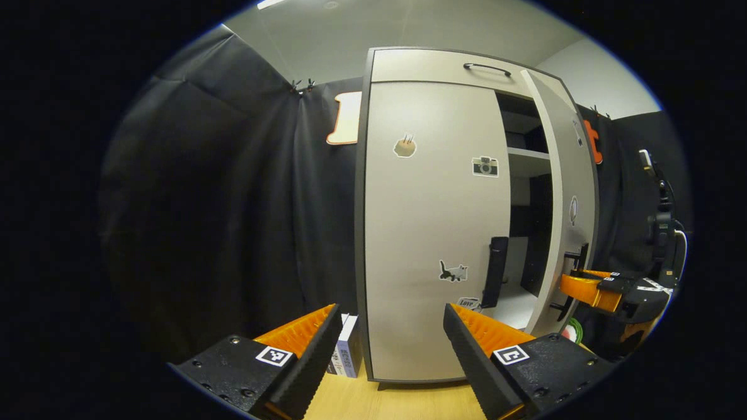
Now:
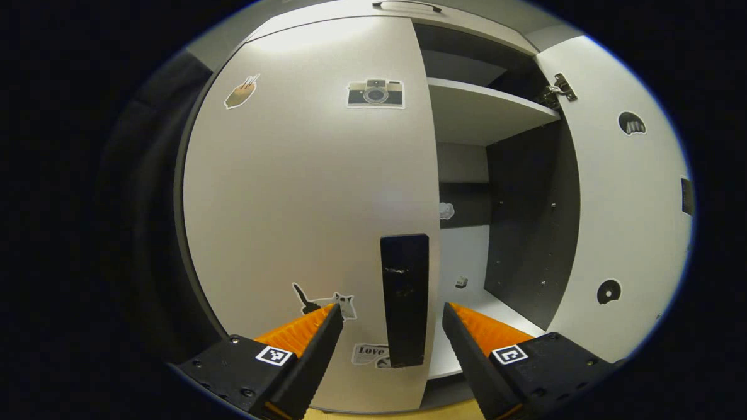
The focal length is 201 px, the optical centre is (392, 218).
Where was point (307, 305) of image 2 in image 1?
[443, 273]
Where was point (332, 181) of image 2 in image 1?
[467, 211]
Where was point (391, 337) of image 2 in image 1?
[487, 285]
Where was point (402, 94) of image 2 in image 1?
[497, 168]
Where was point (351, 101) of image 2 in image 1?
[475, 171]
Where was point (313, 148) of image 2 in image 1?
[459, 194]
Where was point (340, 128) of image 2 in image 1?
[471, 186]
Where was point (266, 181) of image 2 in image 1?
[433, 207]
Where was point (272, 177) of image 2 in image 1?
[437, 206]
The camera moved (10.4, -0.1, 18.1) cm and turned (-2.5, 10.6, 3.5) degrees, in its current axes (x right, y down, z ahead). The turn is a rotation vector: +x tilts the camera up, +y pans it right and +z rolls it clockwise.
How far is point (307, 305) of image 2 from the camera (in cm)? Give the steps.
Match in image 1: (443, 273)
Lens distortion: too large to triangulate
Estimated depth ≈ 15.1 cm
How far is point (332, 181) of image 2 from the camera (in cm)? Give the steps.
Match in image 1: (467, 211)
Lens distortion: too large to triangulate
Estimated depth ≈ 14.0 cm
